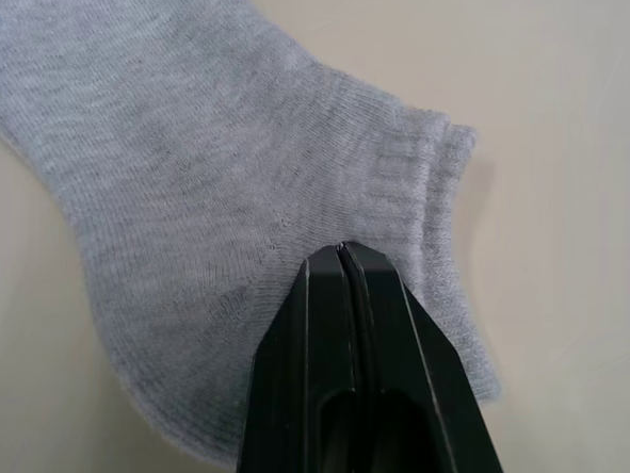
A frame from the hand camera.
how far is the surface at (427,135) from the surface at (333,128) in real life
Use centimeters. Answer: around 2.3 cm
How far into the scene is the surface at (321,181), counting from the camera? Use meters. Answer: around 0.098 m
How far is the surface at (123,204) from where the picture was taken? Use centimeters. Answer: around 9.5 cm
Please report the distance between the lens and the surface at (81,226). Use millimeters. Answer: around 94 mm
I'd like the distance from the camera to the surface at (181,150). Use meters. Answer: around 0.101 m
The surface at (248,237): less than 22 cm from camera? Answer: yes
